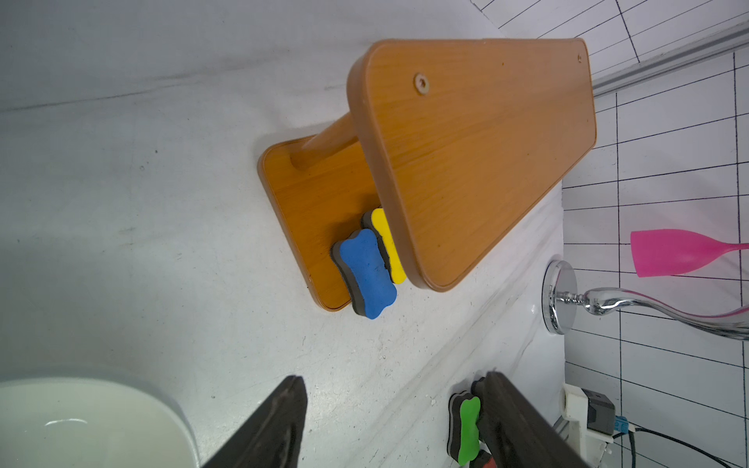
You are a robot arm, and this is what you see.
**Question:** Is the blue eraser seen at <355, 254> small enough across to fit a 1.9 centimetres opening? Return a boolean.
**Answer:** false

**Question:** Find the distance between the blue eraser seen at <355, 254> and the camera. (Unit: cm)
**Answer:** 21.6

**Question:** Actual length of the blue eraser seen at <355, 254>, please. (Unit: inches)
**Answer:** 2.7

